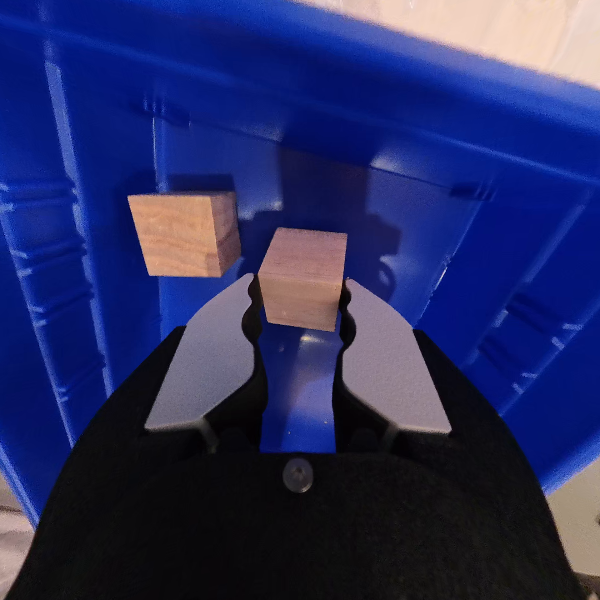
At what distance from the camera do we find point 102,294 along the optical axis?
13.2 centimetres

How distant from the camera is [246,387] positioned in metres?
0.069

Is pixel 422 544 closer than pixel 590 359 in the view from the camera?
Yes

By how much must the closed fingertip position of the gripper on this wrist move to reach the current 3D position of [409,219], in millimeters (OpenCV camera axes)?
(64, -37, 4)

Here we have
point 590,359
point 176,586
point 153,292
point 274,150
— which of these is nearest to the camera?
point 176,586

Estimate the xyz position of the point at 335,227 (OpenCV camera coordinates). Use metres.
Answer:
(0.021, -0.043, 0.152)

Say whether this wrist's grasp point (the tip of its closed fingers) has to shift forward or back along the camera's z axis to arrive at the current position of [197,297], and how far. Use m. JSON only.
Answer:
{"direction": "forward", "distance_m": 0.038}

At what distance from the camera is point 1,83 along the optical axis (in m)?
0.076

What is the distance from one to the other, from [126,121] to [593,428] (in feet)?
0.710

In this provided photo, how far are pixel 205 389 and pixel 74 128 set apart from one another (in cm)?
11.3

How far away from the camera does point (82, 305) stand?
0.123 meters

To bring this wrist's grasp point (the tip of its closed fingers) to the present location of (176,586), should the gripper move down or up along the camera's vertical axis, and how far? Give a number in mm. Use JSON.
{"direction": "down", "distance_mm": 51}

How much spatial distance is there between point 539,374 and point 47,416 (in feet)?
0.712

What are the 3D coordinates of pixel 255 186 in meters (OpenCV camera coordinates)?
(-0.025, -0.065, 0.145)

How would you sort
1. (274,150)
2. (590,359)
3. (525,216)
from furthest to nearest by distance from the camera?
(274,150) > (525,216) > (590,359)

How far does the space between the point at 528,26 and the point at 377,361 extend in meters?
0.157

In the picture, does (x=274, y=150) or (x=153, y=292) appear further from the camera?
(x=153, y=292)

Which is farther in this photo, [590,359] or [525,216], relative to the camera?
[525,216]

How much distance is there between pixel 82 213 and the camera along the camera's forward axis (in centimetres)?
10.9

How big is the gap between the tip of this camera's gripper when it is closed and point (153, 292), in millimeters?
106

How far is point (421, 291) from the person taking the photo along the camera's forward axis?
16.7 cm

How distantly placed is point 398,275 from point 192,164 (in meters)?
0.140

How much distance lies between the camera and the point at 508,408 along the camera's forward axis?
0.105 meters

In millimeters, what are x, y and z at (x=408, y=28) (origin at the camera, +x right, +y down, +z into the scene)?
(48, -119, 110)

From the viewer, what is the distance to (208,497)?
0.149 ft

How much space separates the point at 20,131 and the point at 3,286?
0.174 ft

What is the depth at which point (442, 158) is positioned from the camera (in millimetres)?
85
